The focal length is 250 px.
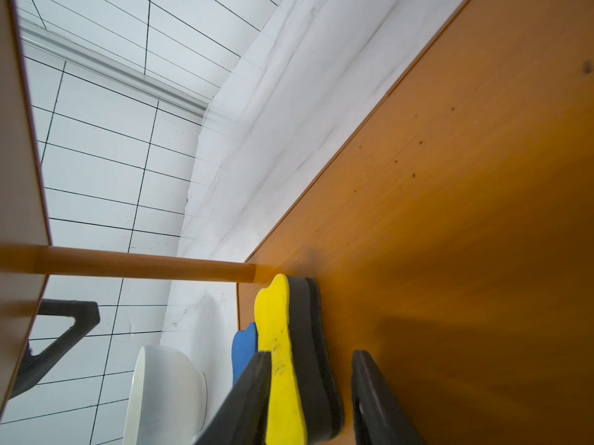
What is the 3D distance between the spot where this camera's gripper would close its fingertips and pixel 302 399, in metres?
0.019

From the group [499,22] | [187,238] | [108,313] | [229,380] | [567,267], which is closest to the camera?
[567,267]

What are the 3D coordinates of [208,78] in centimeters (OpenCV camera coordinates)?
(-18.6, -28.7, 54.3)

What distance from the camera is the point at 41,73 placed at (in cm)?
53.0

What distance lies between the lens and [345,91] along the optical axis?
164 millimetres

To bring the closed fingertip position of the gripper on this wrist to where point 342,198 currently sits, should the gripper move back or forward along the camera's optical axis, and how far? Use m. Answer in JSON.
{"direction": "forward", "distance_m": 0.044}

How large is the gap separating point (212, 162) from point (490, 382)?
474 mm

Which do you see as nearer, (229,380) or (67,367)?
(229,380)

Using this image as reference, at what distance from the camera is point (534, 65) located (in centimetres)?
7.4

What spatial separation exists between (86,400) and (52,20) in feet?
2.340

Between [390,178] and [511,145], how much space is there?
0.147 feet

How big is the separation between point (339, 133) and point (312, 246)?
71 mm

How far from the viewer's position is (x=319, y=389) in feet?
0.350

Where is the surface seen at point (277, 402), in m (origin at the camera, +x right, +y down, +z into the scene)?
(-0.008, 0.073, 0.109)

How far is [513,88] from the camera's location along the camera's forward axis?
0.255 feet

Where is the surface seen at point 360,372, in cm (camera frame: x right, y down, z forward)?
(2.1, 4.7, 8.2)

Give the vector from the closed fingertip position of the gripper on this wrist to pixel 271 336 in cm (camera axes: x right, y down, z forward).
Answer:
(-1.9, 0.4, 3.4)

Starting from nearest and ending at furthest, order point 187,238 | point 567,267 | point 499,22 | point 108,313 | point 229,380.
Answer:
point 567,267 < point 499,22 < point 229,380 < point 187,238 < point 108,313

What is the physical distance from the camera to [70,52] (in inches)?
20.95

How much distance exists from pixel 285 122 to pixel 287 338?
0.181 meters

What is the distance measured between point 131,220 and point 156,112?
9.95 inches

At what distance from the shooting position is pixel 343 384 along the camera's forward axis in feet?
0.362

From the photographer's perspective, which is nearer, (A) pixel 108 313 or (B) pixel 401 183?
(B) pixel 401 183

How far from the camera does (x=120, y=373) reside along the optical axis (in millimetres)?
605

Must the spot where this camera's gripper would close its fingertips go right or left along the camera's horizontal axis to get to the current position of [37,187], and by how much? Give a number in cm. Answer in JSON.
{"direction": "left", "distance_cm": 12.8}

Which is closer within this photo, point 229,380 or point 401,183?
point 401,183

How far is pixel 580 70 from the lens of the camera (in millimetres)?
65
